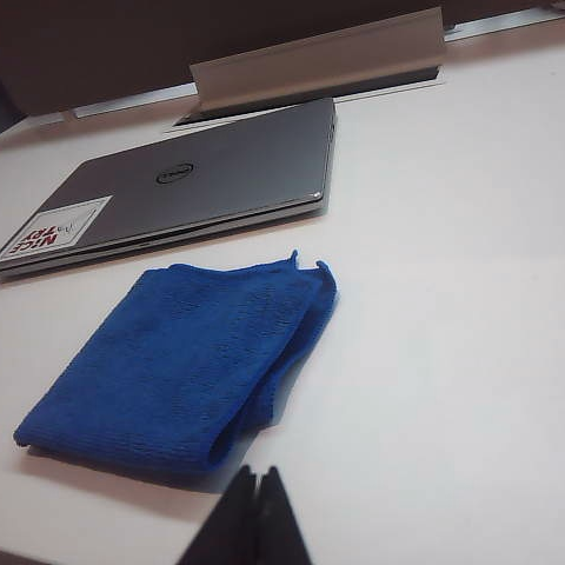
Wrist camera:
[request] Which one is closer to the fingertips here, the blue rag or the laptop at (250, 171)? Tell me briefly.
[reply] the blue rag
